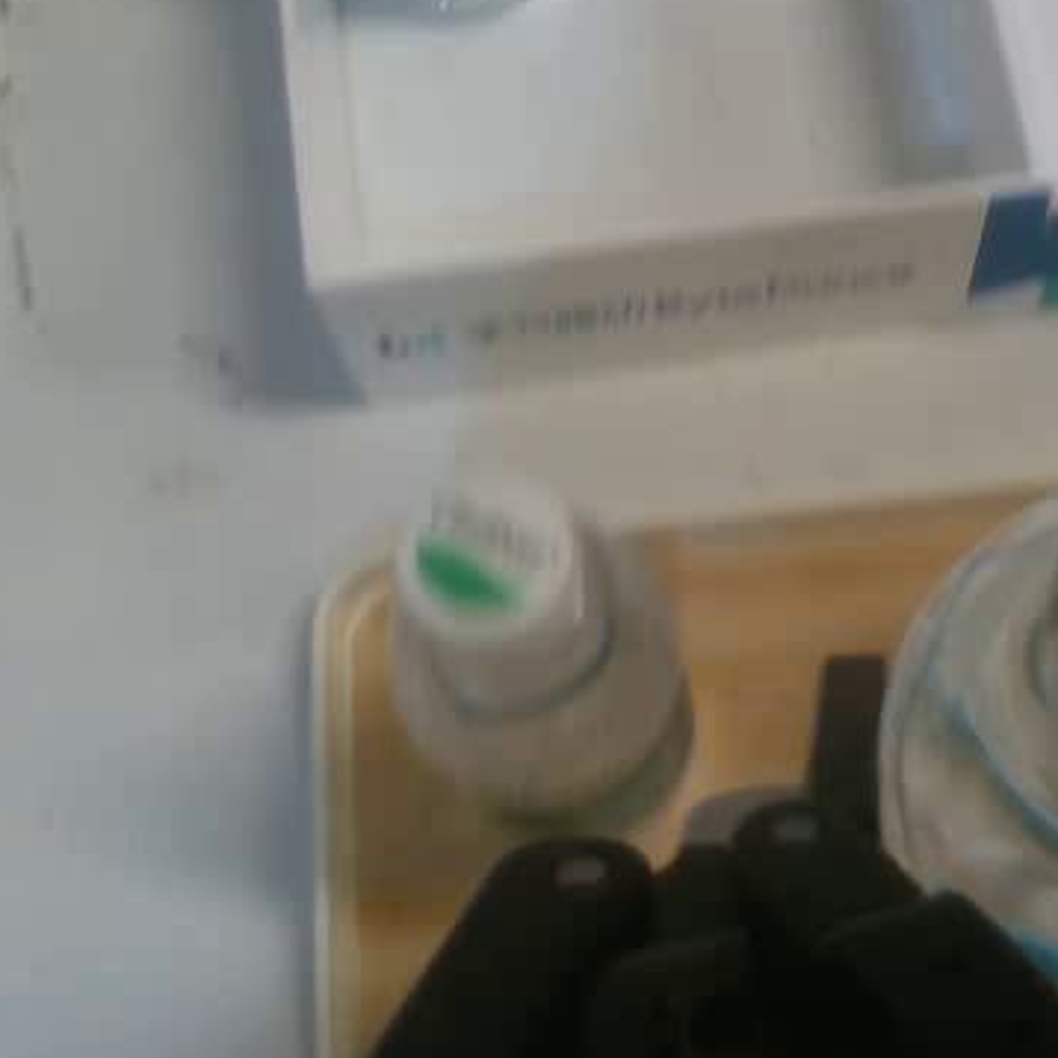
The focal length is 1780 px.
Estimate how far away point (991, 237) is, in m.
0.492
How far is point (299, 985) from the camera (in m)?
0.463
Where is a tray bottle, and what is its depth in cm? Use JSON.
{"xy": [503, 633], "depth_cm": 30.8}
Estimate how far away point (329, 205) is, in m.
0.487
